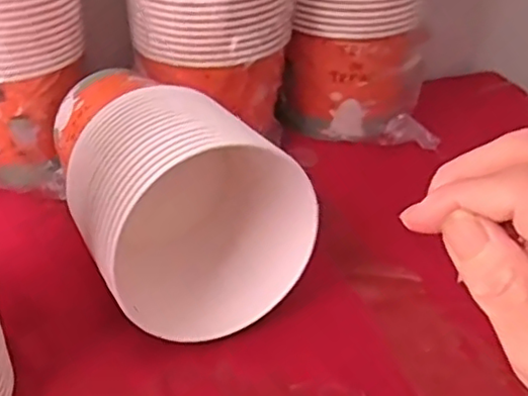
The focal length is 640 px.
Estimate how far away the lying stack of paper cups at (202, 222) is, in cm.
56.9
